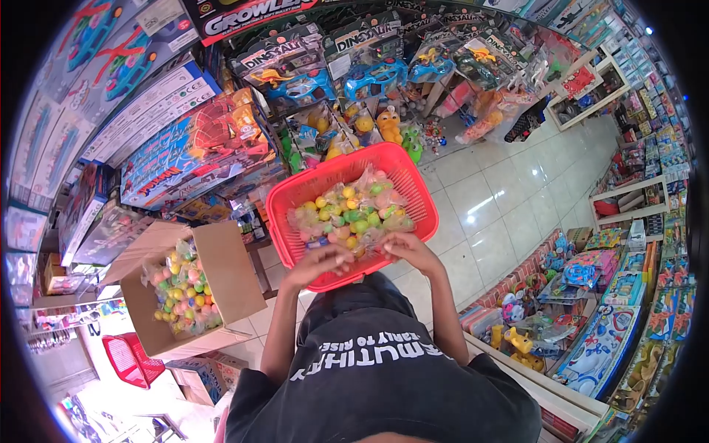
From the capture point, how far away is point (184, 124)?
35.7cm

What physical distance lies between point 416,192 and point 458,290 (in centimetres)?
107.0

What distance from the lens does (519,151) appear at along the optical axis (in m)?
1.624

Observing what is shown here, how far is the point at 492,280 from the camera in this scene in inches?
55.88

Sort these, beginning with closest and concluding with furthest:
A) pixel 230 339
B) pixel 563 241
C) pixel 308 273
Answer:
1. pixel 308 273
2. pixel 230 339
3. pixel 563 241

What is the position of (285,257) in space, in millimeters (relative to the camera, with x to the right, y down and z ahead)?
(-165, 84, 518)

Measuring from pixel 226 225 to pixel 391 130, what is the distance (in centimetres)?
69.2

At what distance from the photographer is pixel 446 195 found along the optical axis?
1.484 meters

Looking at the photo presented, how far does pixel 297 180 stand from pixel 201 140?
0.266 meters

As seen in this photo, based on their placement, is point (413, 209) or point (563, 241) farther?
point (563, 241)

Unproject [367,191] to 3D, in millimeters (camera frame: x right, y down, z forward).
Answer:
(34, -89, 649)

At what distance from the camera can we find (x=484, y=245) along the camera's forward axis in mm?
1467

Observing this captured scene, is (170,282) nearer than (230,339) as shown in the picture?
No

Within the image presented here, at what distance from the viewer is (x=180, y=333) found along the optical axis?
60.1 cm

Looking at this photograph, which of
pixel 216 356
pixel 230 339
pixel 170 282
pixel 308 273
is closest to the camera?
pixel 308 273

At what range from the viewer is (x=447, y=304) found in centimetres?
41.5

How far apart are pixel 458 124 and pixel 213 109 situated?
5.415 feet

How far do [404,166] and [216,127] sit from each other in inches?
18.81

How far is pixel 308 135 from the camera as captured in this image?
2.401 feet

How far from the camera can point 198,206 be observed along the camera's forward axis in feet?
2.078

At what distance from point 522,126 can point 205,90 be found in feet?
5.757

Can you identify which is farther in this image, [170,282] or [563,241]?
[563,241]

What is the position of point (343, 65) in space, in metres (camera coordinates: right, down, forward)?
(-0.026, -0.321, 0.385)
